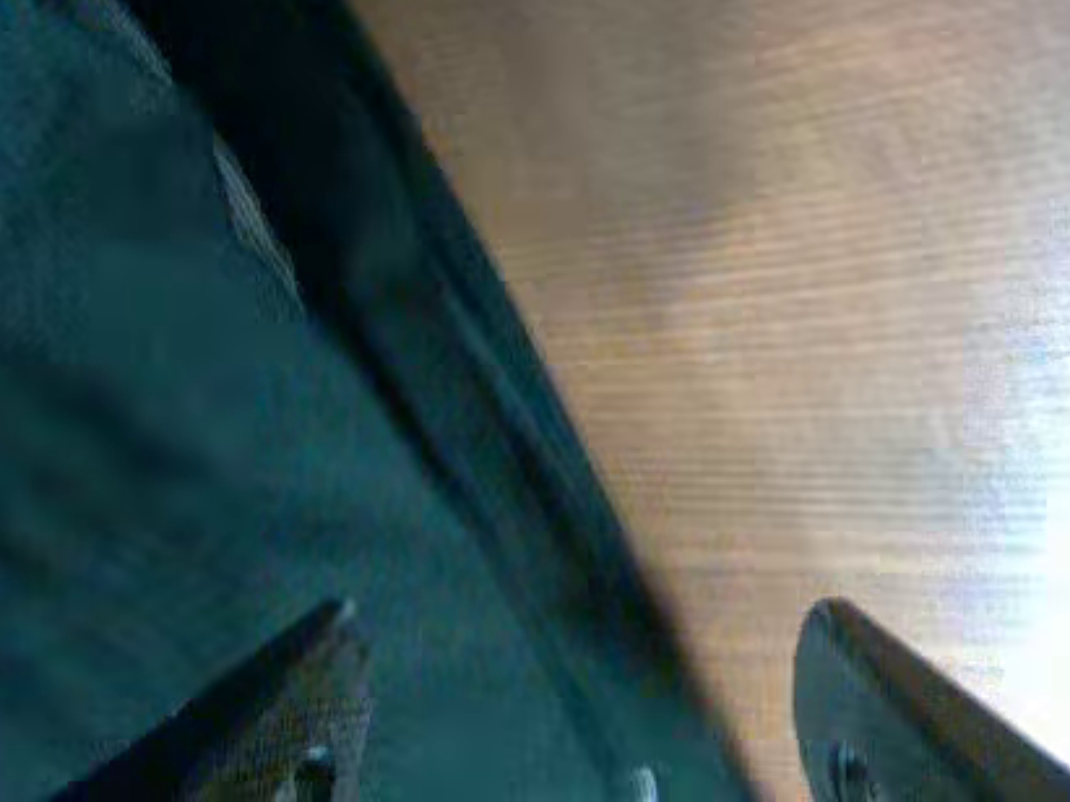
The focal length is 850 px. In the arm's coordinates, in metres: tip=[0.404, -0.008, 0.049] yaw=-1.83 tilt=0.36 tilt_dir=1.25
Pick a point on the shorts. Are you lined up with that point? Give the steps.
Shorts: pixel (19, 389)
Where the gripper would land: (701, 407)
Gap right in the picture ~ -0.154 m
Gap up in the picture ~ -0.019 m (measured parallel to the ground, though from here the point appears above the landing spot)
Picture right, in the arm's axes = (cos(yaw), sin(yaw)) = (cos(-1.83), sin(-1.83)) = (-0.256, -0.967)
Picture up, in the arm's axes = (-sin(yaw), cos(yaw)) = (0.967, -0.256)
Move = gap right * picture right + gap up * picture up = -0.154 * (-0.256, -0.967) + (-0.019) * (0.967, -0.256) = (0.021, 0.154) m
Goal = tip + move = (0.404, -0.008) + (0.021, 0.154) = (0.425, 0.146) m
Length of the move = sqrt(0.021**2 + 0.154**2) = 0.155 m
Lined up (within 0.02 m)? 0.155 >= 0.02, so no
